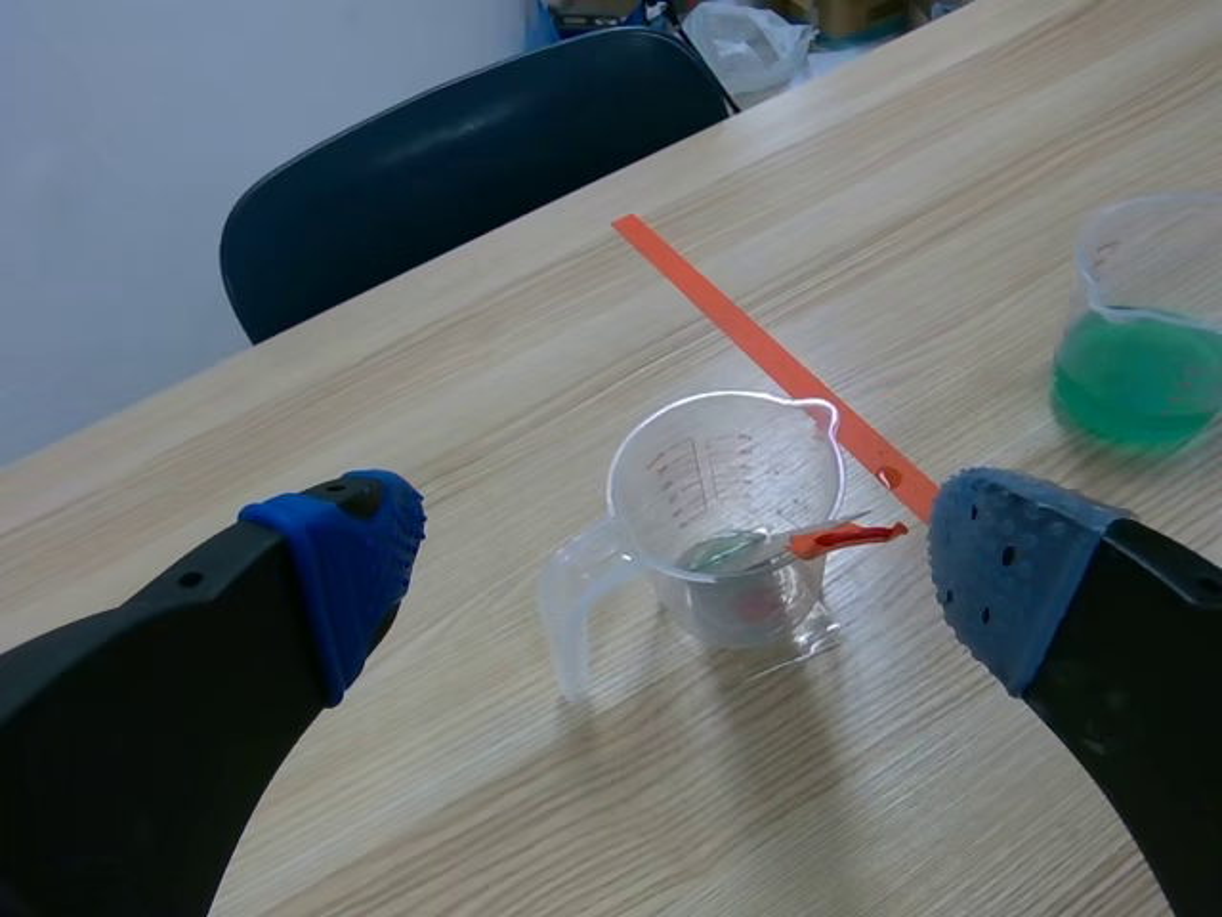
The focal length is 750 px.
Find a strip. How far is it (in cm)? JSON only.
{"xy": [863, 440], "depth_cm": 39.8}
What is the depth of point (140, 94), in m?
0.793
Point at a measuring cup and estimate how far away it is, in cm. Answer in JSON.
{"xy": [722, 467], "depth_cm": 34.8}
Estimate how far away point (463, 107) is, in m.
0.608
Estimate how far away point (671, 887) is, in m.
0.288
